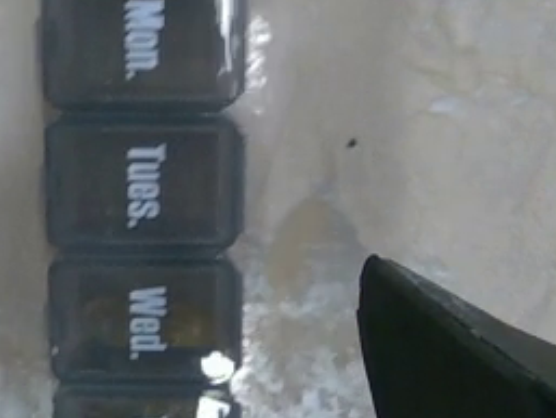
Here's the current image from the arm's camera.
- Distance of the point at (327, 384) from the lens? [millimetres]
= 205
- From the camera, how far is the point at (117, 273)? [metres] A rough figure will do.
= 0.17
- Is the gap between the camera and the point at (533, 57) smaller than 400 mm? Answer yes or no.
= yes
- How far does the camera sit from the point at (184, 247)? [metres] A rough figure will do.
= 0.17
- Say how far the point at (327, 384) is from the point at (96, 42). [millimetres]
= 97
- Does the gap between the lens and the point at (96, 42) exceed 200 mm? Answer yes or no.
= no
